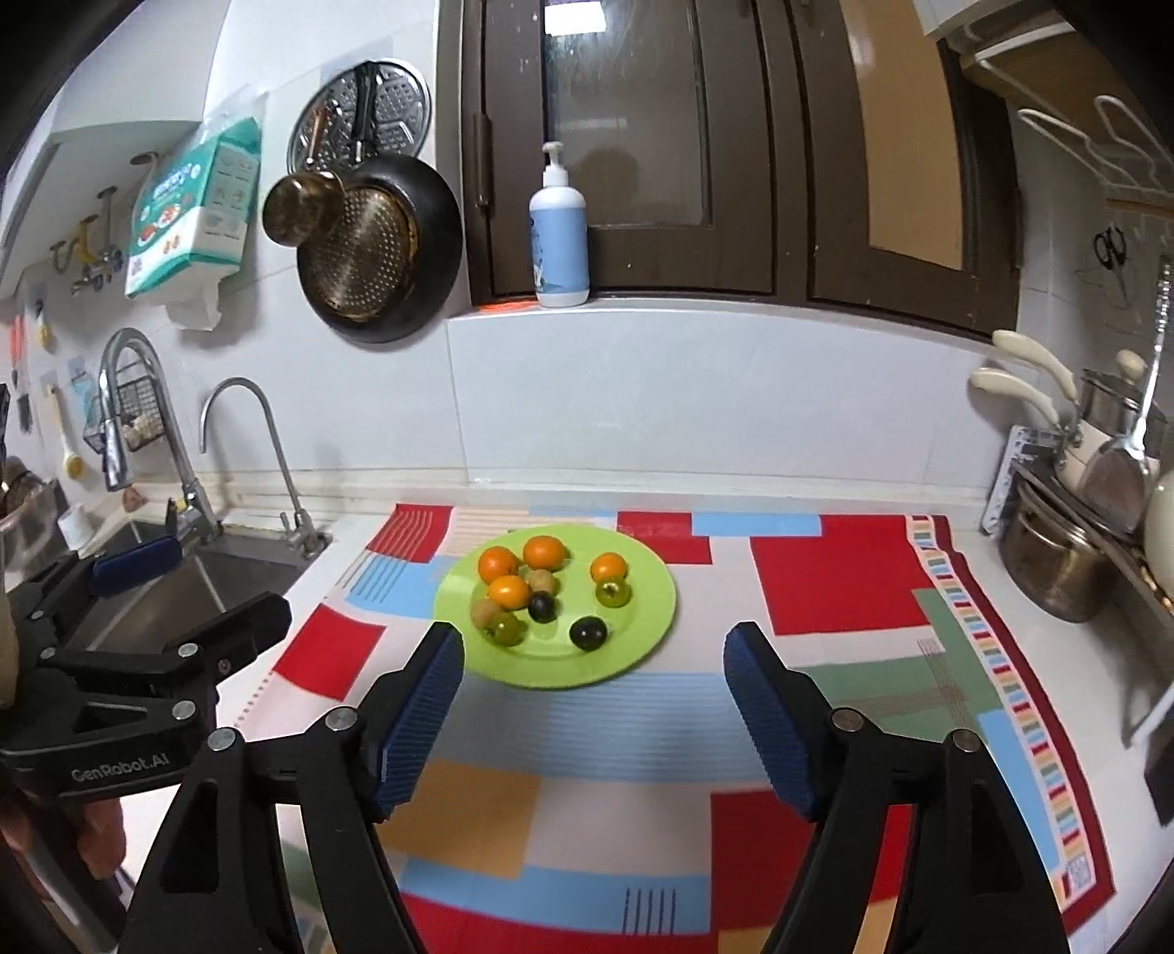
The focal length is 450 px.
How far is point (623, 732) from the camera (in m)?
0.29
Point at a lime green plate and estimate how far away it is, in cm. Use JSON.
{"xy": [544, 660], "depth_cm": 34.2}
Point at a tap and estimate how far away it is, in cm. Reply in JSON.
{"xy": [303, 534], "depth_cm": 49.8}
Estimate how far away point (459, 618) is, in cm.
37.8
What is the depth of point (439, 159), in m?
0.36
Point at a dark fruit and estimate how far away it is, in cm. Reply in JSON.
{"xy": [588, 634], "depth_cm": 34.5}
